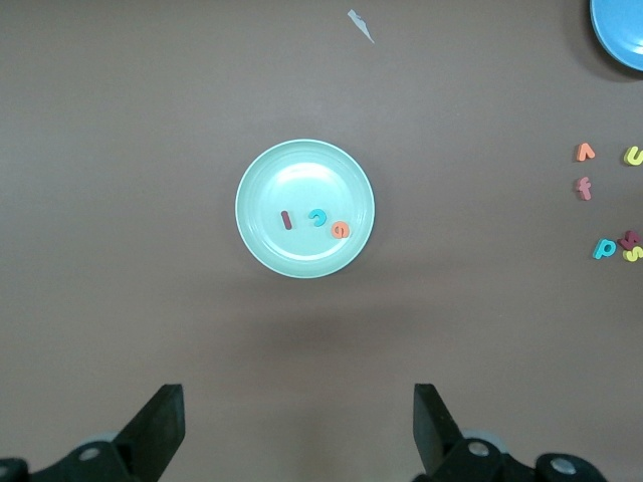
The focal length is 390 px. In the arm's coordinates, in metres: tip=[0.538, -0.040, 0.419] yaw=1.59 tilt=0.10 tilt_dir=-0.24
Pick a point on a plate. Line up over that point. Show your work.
Plate: at (304, 208)
Where the gripper would land: (324, 235)
Error right in the picture ≈ -0.029 m
Error up in the picture ≈ 0.041 m
Picture right, in the arm's axes = (cos(yaw), sin(yaw)) = (cos(1.59), sin(1.59)) = (-0.019, 1.000)
Picture up, in the arm's axes = (-sin(yaw), cos(yaw)) = (-1.000, -0.019)
Move = error right × picture right + error up × picture up = -0.029 × (-0.019, 1.000) + 0.041 × (-1.000, -0.019) = (-0.040, -0.030) m
New position = tip + move = (0.538, -0.040) + (-0.040, -0.030) = (0.498, -0.070) m
Length of the move = √((-0.040)² + (-0.030)²) = 0.050 m
Lined up already (within 0.02 m)? 0.050 ≥ 0.02, so no
